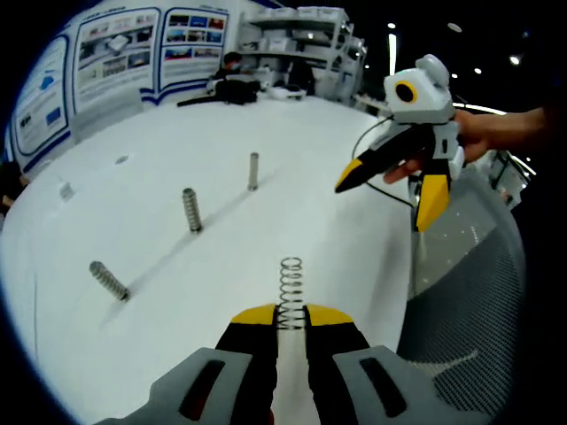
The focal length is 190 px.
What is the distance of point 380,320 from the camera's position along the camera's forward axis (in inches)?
6.26

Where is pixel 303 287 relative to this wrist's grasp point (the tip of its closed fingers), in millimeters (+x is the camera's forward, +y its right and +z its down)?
(65, 13, 13)

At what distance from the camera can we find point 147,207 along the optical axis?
22.0 centimetres

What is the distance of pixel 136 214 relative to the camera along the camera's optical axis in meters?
0.206

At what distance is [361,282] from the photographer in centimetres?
19.3

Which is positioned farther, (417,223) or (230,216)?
(230,216)

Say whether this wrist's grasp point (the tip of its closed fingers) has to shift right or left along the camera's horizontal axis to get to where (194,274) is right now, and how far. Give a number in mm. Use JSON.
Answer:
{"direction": "left", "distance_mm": 98}

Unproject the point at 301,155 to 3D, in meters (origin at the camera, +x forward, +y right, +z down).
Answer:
(0.403, 0.033, -0.137)

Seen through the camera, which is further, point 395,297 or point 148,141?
point 148,141

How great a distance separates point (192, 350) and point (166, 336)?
2.8cm

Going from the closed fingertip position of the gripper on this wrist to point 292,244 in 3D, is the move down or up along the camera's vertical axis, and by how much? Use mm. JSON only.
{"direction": "up", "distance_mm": 26}

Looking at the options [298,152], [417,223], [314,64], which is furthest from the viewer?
[314,64]

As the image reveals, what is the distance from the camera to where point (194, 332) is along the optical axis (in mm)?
127

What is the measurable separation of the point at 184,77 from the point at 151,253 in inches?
95.49

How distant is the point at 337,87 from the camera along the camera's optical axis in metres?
2.393

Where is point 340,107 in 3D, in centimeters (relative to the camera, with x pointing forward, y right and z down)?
(122.1, 40.9, -83.4)

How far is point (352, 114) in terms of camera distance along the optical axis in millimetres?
1054

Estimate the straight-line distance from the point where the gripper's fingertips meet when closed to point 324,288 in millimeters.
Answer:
78

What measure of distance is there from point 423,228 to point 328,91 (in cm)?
266.7

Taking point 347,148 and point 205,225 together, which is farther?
point 347,148

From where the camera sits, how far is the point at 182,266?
0.565 feet

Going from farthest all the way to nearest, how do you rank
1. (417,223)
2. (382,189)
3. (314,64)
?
(314,64)
(382,189)
(417,223)

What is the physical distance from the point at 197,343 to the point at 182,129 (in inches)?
21.53

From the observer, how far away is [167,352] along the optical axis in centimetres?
10.5

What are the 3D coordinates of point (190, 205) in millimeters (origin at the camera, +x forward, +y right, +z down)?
(179, -101, -11)

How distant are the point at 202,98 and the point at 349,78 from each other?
292.6cm

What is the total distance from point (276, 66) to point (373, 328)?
126.25 inches
